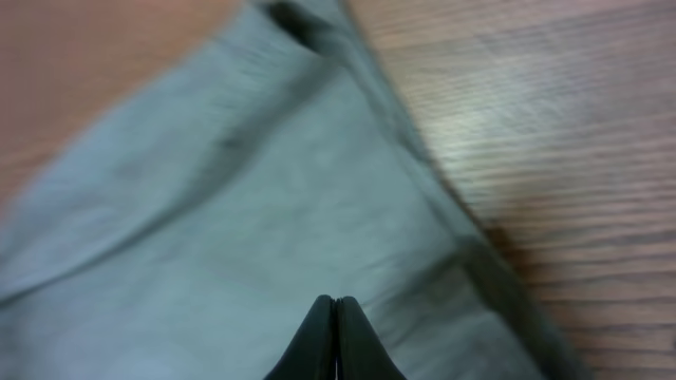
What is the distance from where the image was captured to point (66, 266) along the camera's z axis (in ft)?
0.985

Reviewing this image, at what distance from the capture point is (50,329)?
0.310 metres

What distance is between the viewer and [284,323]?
20.9 cm

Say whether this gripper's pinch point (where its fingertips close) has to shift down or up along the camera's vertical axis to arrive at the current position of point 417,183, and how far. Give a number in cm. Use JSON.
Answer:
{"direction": "up", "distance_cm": 3.8}

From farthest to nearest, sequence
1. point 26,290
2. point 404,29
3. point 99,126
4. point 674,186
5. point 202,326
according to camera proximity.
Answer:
point 26,290, point 99,126, point 202,326, point 404,29, point 674,186

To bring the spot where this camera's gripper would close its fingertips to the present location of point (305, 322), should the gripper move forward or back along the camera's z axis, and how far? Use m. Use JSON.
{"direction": "back", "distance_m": 0.019}

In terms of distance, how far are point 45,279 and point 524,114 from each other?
404 mm

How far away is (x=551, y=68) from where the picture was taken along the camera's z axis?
149mm

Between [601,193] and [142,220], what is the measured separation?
0.286 meters

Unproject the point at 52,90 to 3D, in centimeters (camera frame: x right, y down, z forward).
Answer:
(-25.5, -8.9, 30.6)

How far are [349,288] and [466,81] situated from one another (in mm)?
124

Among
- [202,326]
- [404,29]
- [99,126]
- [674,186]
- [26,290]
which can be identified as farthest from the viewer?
[26,290]

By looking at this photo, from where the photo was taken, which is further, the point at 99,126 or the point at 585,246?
the point at 99,126

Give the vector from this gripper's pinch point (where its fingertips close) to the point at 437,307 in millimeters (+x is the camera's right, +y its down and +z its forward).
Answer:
(52, 25, 77)

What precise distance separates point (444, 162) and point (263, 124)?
11.0cm

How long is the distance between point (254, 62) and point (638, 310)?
0.230 metres

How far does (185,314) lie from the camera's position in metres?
0.241

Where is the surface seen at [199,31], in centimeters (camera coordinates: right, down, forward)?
(-9.2, -10.7, 23.1)

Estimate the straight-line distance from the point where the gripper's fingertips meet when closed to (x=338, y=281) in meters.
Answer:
0.101

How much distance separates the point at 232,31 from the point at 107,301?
0.772 feet

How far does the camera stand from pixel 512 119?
15.6 cm

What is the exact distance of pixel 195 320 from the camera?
238 millimetres

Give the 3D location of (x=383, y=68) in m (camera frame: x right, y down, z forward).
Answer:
(0.026, -0.063, 0.179)

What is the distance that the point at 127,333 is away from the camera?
268 millimetres

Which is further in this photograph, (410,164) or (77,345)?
(77,345)

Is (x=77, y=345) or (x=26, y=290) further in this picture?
(x=26, y=290)

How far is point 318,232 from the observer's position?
0.650 feet
